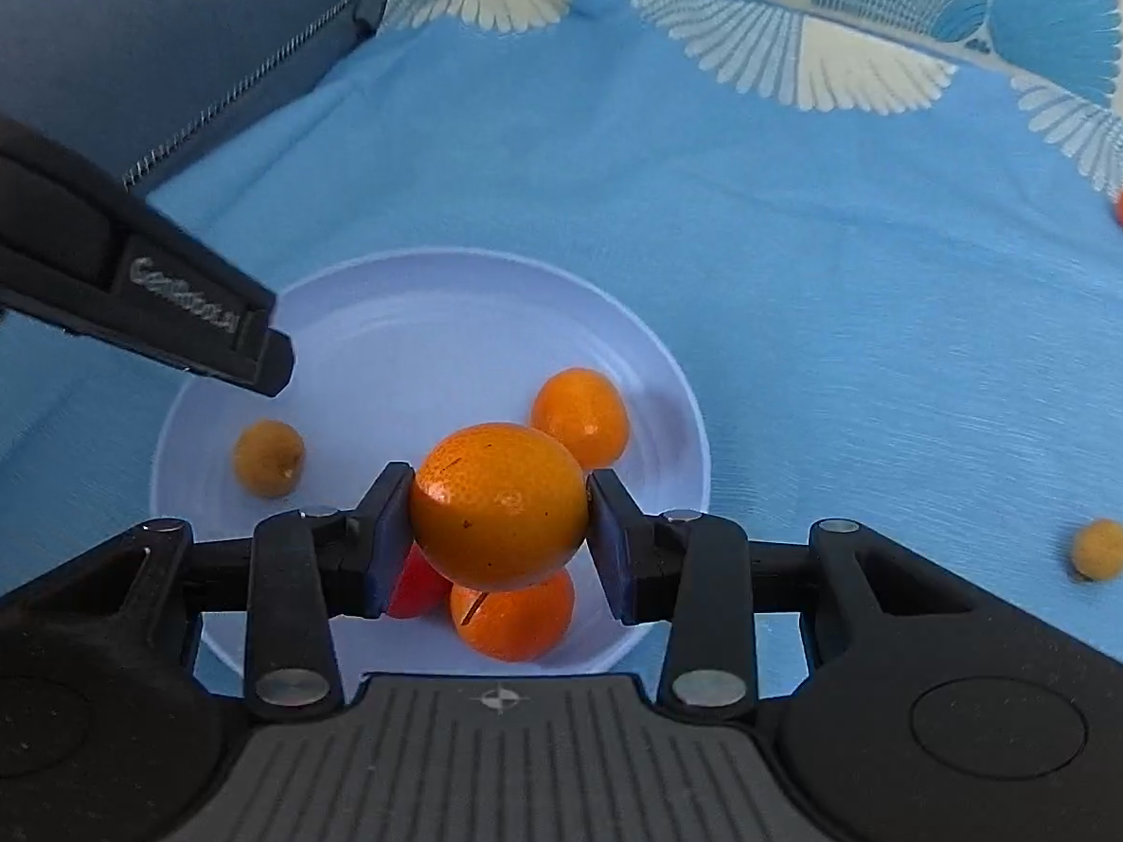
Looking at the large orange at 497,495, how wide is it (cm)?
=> 3.1 centimeters
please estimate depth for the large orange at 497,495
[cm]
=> 11.6 centimeters
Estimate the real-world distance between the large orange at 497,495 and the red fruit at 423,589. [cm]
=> 10.4 centimeters
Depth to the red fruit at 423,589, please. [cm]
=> 20.2 centimeters
